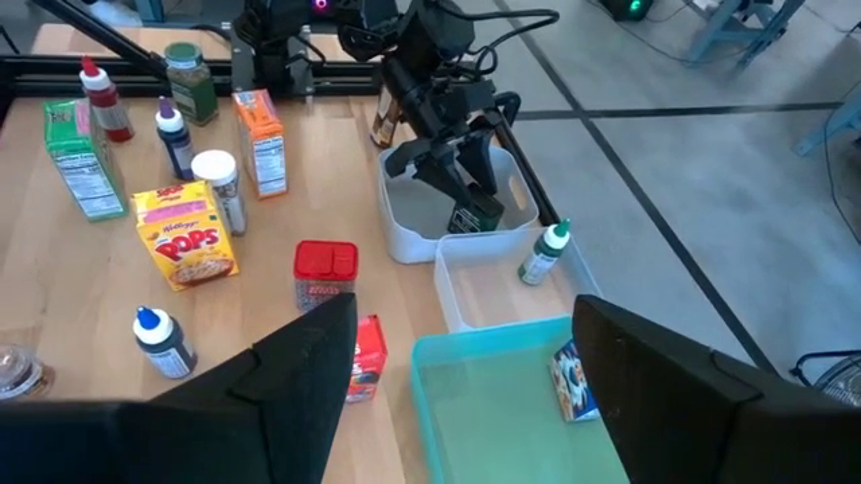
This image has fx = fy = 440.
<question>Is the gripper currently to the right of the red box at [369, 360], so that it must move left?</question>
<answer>yes</answer>
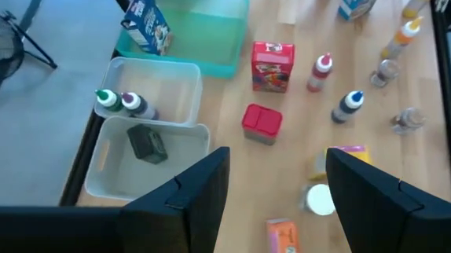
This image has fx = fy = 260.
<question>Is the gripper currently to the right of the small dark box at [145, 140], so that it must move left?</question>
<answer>yes</answer>
